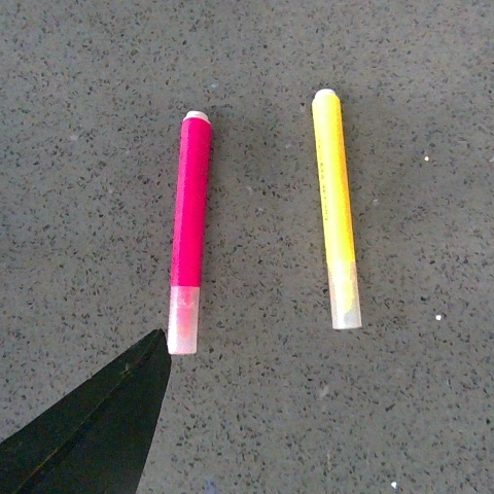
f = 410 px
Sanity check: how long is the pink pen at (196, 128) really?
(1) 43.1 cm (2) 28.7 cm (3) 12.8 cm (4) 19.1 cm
(3)
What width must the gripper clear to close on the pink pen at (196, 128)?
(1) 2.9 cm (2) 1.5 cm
(2)
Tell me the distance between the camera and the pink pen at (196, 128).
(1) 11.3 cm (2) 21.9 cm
(2)
